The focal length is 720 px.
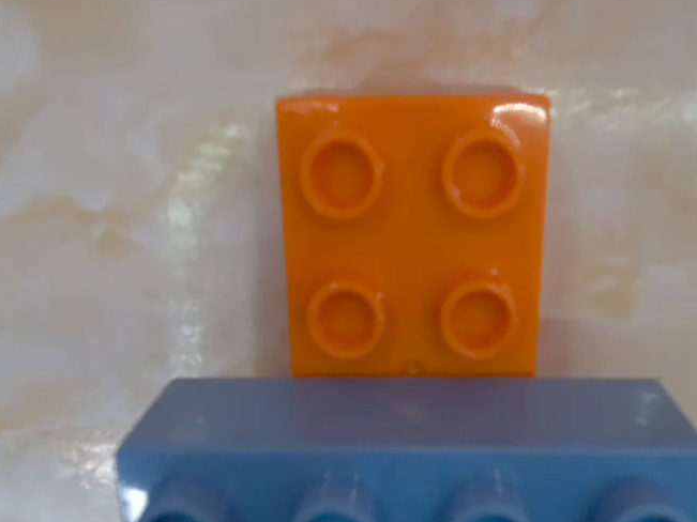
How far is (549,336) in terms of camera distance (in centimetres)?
11.0

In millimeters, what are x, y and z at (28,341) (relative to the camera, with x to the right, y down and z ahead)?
(-50, 13, 116)

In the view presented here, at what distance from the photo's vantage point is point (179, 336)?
0.114m

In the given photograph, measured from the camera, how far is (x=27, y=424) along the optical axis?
11.9 centimetres

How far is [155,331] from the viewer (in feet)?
0.376

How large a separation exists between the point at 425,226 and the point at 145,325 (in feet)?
0.169

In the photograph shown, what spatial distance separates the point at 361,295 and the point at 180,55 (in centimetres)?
4.4

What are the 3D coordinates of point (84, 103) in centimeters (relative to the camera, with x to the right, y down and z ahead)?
(-3.7, -2.0, 10.9)

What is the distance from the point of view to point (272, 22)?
10.5cm

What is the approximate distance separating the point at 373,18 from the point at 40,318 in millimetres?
66

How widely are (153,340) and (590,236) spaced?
69 millimetres

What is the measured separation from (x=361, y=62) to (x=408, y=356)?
4.0 cm

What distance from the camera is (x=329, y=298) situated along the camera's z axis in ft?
0.289

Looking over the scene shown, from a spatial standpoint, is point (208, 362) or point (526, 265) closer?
point (526, 265)

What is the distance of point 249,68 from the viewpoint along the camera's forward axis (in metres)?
0.106

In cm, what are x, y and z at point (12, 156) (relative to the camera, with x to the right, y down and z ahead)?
(-4.9, -1.3, 11.1)

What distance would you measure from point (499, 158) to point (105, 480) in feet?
0.269

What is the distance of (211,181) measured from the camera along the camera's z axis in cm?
11.0

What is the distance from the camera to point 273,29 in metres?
0.105
